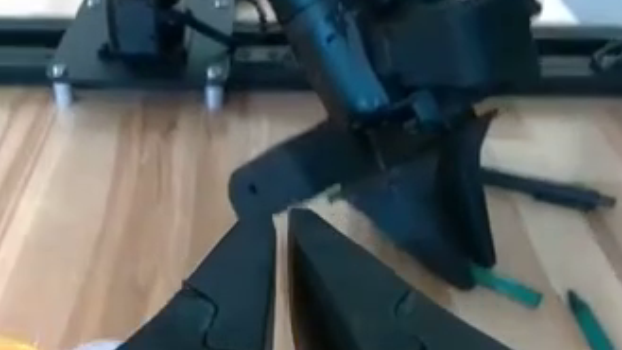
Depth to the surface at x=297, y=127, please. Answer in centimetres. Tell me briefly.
It's 41.0 cm away.
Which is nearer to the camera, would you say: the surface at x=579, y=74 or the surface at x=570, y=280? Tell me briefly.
The surface at x=570, y=280, by the look of it.
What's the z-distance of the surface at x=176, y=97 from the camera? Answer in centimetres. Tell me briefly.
42.9 cm from the camera.
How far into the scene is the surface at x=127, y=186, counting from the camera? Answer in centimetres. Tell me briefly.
I'd say 35.5 cm.
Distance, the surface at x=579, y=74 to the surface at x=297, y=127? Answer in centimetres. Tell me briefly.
About 20.9 cm.
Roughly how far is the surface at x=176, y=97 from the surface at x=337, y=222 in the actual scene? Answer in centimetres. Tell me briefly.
I'd say 16.0 cm.
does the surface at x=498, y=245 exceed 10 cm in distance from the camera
Yes.
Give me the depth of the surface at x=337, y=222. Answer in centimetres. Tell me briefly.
I'd estimate 34.6 cm.
